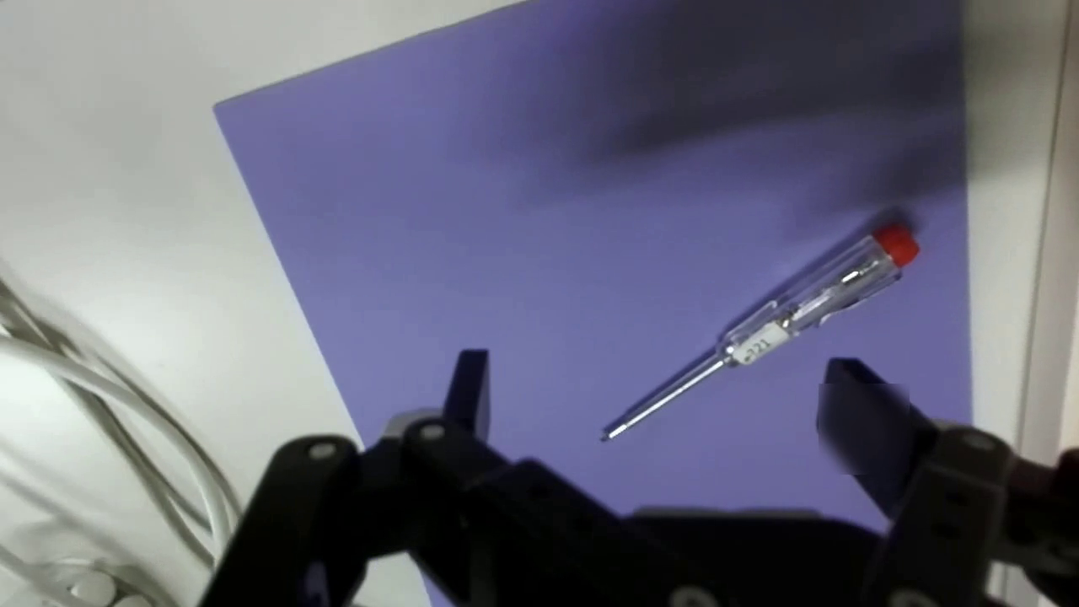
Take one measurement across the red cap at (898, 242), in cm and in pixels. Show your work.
Physical size ≈ 1.4 cm
Opposite edges: (885, 226), (913, 260)
Size in the image = √((913 - 885)² + (260 - 226)²) = 44 px
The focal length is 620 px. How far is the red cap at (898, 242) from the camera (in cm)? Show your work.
Distance = focal length · physical size / size in the image = 620 · 1.4 / 44 = 19.7 cm
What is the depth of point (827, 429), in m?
0.156
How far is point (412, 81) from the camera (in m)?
0.224
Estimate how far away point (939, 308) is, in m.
0.225
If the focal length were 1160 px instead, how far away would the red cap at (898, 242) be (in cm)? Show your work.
Distance = focal length · physical size / size in the image = 1160 · 1.4 / 44 = 36.9 cm
